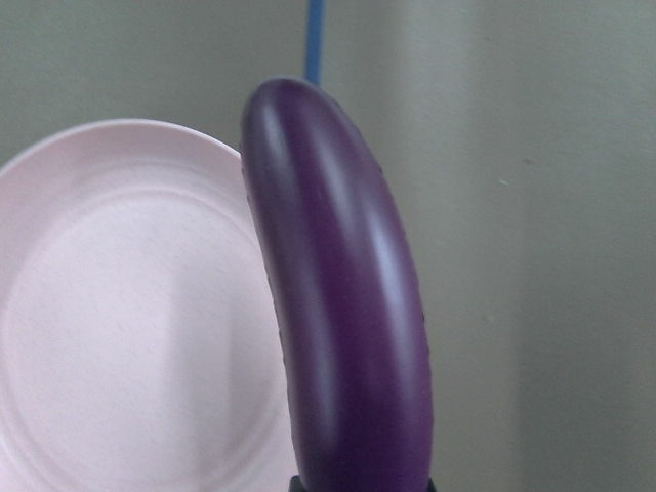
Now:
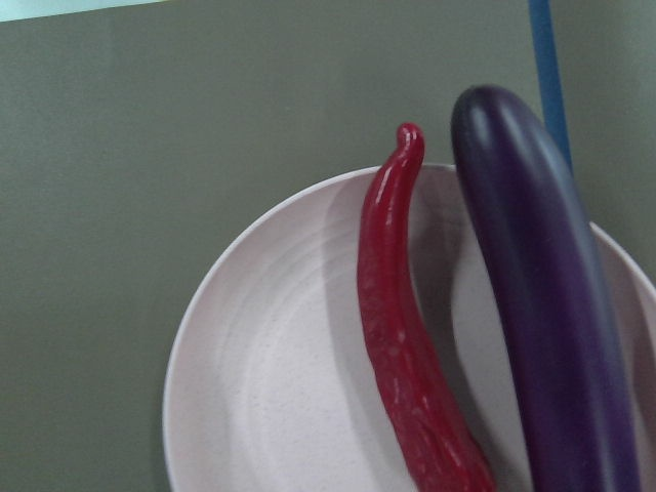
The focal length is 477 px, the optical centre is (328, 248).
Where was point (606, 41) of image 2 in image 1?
[375, 44]
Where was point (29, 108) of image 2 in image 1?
out of view
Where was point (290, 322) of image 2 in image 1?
[65, 243]
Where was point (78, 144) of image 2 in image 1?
out of view
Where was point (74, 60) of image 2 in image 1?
out of view
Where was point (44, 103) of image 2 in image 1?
out of view
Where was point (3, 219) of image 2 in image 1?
out of view
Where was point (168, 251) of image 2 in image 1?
out of view
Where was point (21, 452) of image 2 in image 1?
out of view
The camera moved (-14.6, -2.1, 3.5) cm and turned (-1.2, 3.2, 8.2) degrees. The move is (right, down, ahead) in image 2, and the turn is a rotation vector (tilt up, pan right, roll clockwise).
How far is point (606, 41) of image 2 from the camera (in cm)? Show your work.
In image 1: (375, 44)
Lens distortion: small
Corrected for the turn = (375, 44) rotated by (1.2, -3.2, -8.2) degrees = (318, 30)
Disparity in x = 318 − 606 = -288 px
Pixels from centre = 318 − 328 = -10 px
Depth = (focal length × move right − pixels from centre × move ahead) ÷ disparity = (477 × (-14.6) − (-10) × 3.5) ÷ (-288) = (-6964.2 − (-35)) ÷ (-288) = -6929.2 ÷ (-288) = 24.1 cm
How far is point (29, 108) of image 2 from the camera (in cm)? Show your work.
In image 1: out of view, so can't triangulate
Depth by eye ≈ 26.3 cm
